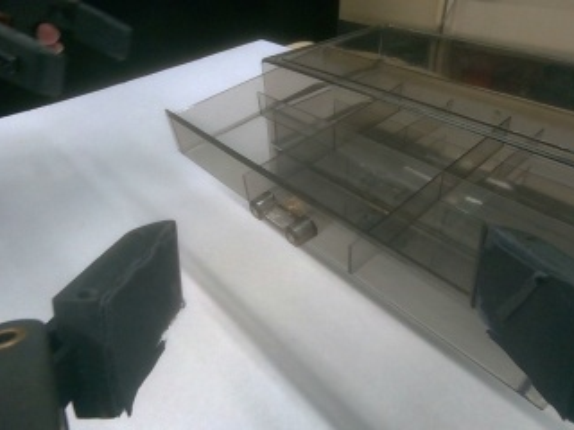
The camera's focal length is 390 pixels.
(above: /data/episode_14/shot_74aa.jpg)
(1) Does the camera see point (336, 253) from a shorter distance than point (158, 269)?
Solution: no
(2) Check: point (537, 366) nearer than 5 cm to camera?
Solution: no
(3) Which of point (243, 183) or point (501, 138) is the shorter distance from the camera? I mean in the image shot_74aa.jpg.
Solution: Of the two, point (243, 183) and point (501, 138), the one nearest the camera is point (501, 138).
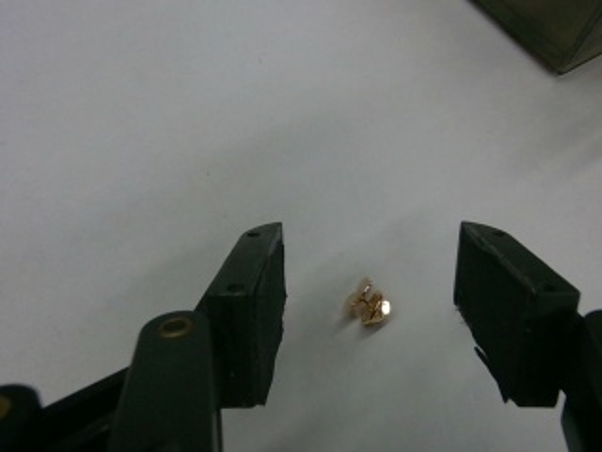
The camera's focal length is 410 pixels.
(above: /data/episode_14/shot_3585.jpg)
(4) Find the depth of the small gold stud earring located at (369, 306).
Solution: The range from the camera to the small gold stud earring located at (369, 306) is 12.7 cm.
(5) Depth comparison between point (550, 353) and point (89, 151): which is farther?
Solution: Of the pair point (550, 353) and point (89, 151), the one farther out is point (89, 151).
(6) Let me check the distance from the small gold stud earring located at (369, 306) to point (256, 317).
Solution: Point (256, 317) lies at a distance from the small gold stud earring located at (369, 306) of about 6.1 cm.
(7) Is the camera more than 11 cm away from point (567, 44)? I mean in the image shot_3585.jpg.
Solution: yes
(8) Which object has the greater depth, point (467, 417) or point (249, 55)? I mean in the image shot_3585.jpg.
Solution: Of point (467, 417) and point (249, 55), the camera is farther from point (249, 55).
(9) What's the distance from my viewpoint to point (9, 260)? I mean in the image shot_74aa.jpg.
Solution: From the look of it, point (9, 260) is 28.1 cm from the camera.
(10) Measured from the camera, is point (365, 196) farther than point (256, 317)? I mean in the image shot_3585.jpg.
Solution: yes
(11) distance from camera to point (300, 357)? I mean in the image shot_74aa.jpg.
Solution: Point (300, 357) lies at roughly 21.1 cm from the camera.
